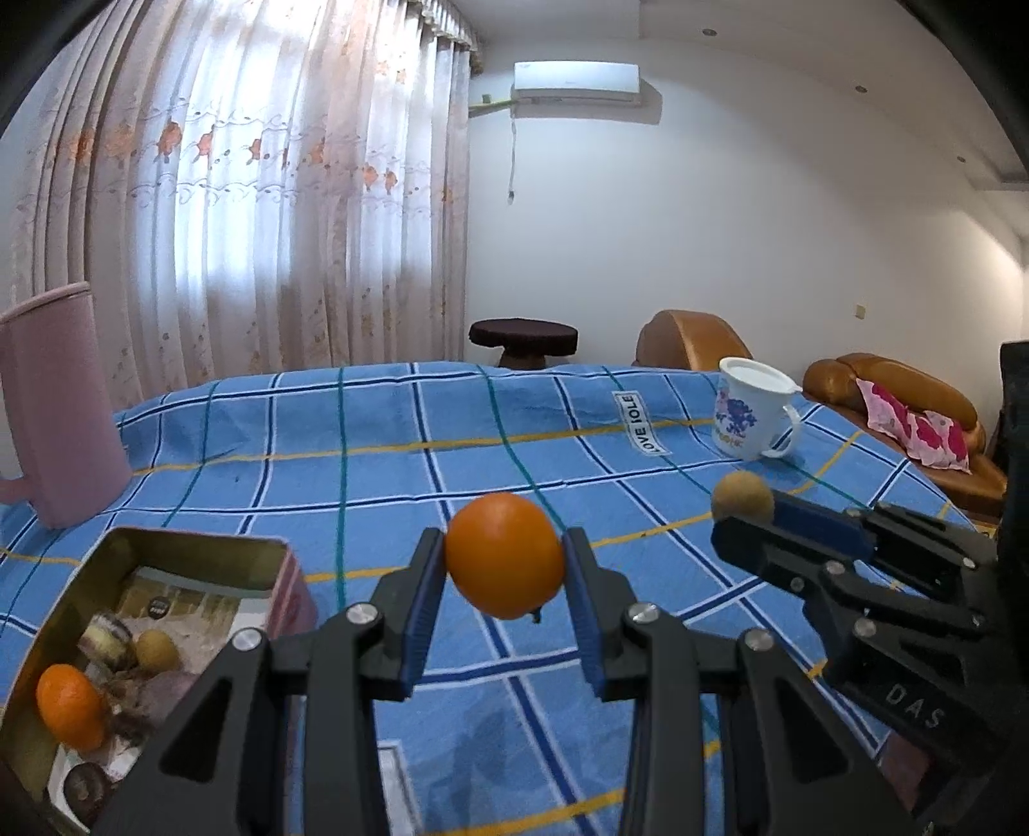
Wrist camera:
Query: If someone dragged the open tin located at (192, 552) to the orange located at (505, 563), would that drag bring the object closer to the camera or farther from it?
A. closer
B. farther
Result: A
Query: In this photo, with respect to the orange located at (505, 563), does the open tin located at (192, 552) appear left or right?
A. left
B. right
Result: A
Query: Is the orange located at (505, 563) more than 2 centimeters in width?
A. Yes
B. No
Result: A
